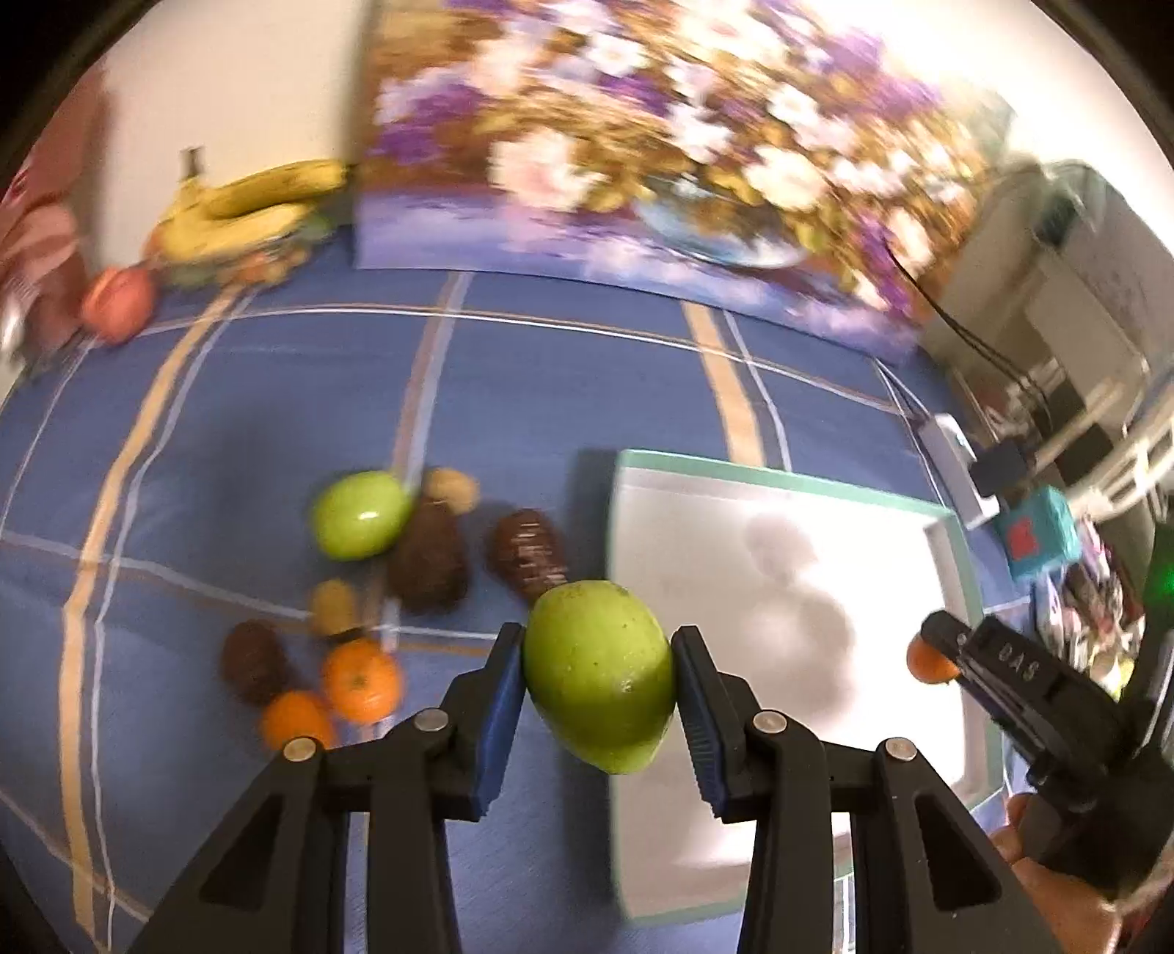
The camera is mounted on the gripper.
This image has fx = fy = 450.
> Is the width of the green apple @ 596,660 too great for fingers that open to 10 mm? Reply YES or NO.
YES.
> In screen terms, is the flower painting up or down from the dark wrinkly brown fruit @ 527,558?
Up.
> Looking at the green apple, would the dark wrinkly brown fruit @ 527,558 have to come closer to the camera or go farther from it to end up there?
Closer.
